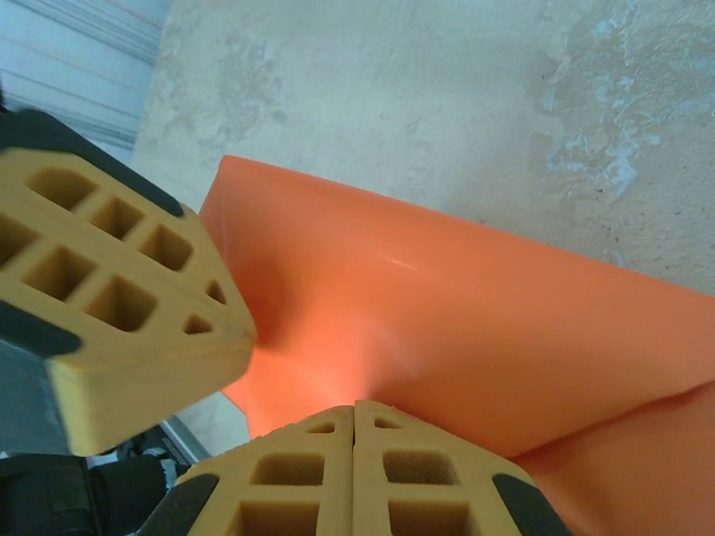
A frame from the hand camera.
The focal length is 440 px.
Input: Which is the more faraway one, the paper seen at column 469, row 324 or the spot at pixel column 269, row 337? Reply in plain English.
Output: Out of the paper seen at column 469, row 324 and the spot at pixel column 269, row 337, the one further from the camera is the spot at pixel column 269, row 337.
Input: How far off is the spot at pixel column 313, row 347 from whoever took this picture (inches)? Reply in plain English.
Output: The camera sees the spot at pixel column 313, row 347 at a depth of 4.1 inches.
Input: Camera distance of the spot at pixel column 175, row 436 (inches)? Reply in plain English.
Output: The spot at pixel column 175, row 436 has a depth from the camera of 16.2 inches.
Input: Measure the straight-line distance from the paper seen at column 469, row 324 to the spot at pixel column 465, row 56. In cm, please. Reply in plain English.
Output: Measured point to point, the paper seen at column 469, row 324 and the spot at pixel column 465, row 56 are 23.2 centimetres apart.
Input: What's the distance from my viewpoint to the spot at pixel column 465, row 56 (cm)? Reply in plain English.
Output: From the lens, the spot at pixel column 465, row 56 is about 26.2 centimetres away.
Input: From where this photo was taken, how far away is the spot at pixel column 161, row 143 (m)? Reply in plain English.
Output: The spot at pixel column 161, row 143 lies at roughly 0.506 metres from the camera.
